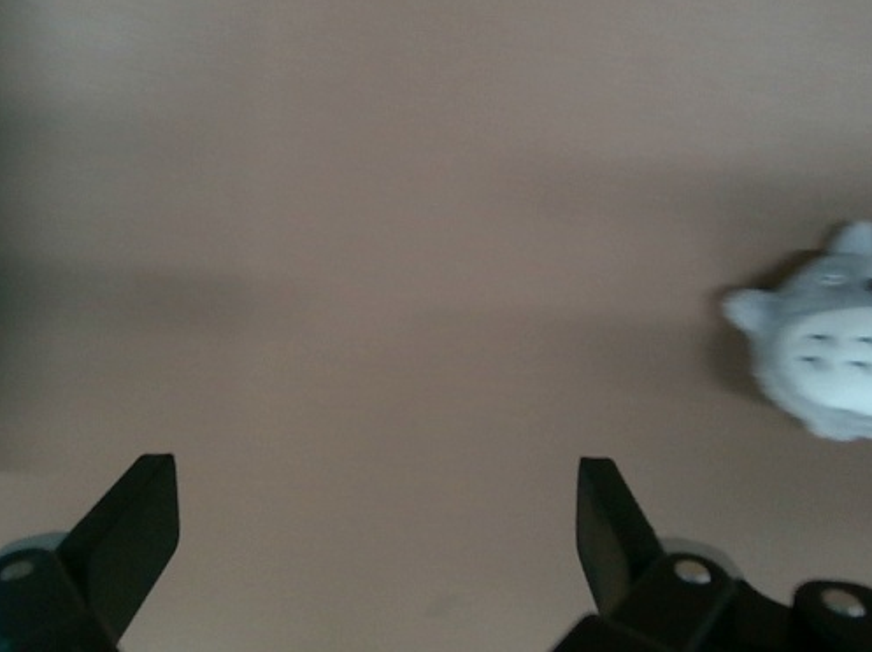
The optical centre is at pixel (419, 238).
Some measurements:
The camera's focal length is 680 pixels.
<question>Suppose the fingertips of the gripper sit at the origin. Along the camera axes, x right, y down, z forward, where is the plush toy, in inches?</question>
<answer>(8.8, -0.2, 6.5)</answer>
